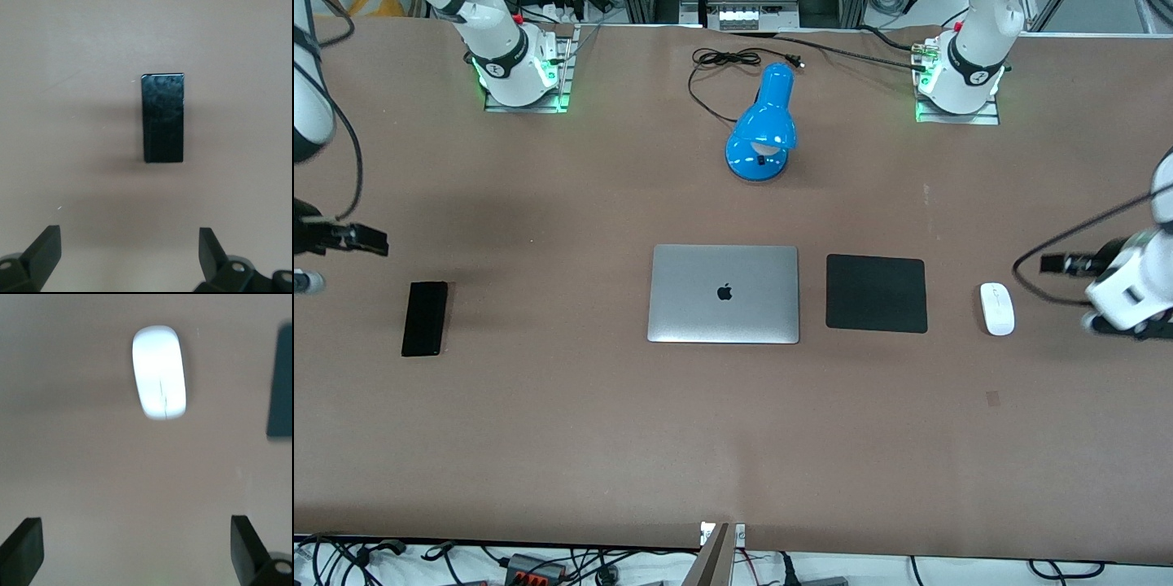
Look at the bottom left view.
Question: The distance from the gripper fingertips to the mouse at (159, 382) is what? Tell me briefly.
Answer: It's 250 mm.

